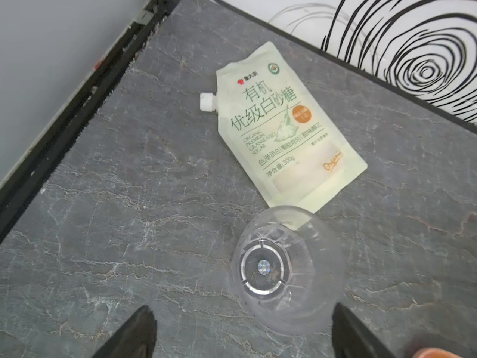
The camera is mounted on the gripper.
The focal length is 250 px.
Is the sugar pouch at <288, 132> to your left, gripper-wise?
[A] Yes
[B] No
B
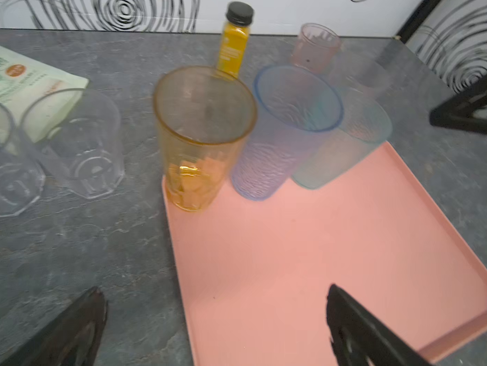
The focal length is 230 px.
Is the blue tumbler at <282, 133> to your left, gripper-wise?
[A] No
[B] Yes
A
